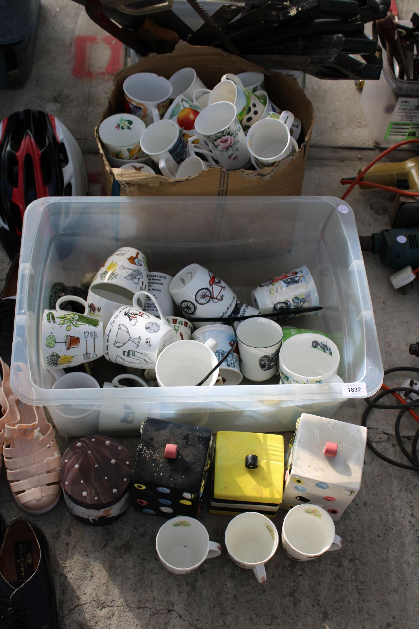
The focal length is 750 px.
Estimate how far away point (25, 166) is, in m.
1.46
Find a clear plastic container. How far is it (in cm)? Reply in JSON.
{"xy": [220, 250], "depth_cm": 144.0}
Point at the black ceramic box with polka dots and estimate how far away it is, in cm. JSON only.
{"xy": [170, 468], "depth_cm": 112.9}
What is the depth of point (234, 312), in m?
1.34
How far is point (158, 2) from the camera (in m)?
1.36
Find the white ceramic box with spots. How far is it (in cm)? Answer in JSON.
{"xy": [325, 464], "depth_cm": 113.2}
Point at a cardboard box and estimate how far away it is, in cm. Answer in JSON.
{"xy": [213, 176], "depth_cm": 129.1}
